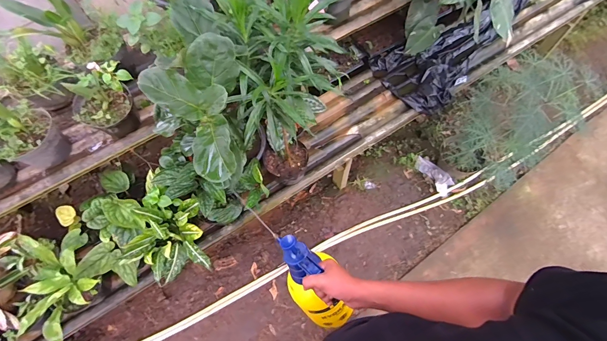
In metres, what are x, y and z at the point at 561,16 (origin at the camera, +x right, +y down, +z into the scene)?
(1.584, -0.946, 1.914)

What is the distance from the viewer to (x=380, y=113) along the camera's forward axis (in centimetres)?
151.2

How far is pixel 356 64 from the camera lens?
1.601m

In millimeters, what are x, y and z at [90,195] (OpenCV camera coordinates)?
(-1253, 144, 1836)

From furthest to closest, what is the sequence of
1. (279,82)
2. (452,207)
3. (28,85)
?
(452,207) → (28,85) → (279,82)

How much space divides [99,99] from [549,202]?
7.091ft

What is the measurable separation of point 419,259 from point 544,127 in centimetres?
81.4

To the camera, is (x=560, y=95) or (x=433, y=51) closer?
(x=560, y=95)

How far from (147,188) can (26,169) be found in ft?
1.274

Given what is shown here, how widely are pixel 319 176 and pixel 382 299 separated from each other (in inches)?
34.28

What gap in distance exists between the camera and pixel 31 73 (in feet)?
3.376

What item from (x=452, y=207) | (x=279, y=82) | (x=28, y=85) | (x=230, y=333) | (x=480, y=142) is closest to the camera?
(x=279, y=82)

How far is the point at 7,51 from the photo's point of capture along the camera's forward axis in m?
0.958

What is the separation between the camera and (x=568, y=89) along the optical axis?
106.4 centimetres

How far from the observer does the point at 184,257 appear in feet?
3.644

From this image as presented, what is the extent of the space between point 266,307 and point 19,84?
132.9 cm

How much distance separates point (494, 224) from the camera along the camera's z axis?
1790 mm

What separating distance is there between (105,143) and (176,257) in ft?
1.544

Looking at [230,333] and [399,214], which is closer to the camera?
[230,333]

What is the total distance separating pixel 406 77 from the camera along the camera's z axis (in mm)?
1594

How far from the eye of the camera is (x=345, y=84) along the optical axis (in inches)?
59.96

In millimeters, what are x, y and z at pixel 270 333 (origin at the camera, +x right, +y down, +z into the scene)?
(-157, 784, 1498)
